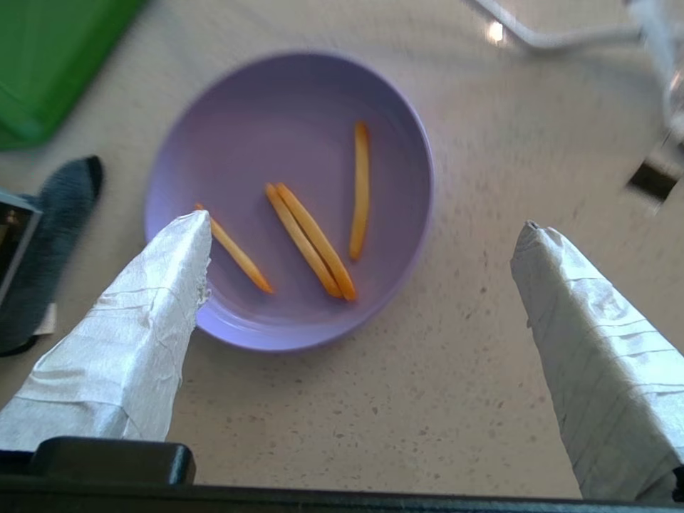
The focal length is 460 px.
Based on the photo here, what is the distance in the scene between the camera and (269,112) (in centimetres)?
33.4

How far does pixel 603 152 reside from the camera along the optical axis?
0.29 m

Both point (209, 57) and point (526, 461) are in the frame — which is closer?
point (526, 461)

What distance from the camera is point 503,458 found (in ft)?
0.88

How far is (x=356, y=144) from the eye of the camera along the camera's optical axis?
0.32m

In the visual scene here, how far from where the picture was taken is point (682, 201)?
0.28m

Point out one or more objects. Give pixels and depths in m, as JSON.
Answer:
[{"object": "counter", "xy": [417, 399], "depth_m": 0.284}]

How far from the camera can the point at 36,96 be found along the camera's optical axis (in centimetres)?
37.2

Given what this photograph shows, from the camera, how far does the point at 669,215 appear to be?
0.28 meters

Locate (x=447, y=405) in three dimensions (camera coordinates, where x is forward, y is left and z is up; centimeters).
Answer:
(27.9, -6.3, -9.0)

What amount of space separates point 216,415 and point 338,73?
248 mm

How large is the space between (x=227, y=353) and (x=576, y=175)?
25.6cm

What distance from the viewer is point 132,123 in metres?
0.38

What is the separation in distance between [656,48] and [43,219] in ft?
1.45

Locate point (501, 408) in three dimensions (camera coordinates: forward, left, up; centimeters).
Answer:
(27.3, -9.3, -8.9)

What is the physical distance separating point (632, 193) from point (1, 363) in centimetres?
48.0

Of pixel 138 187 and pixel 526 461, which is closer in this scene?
pixel 526 461
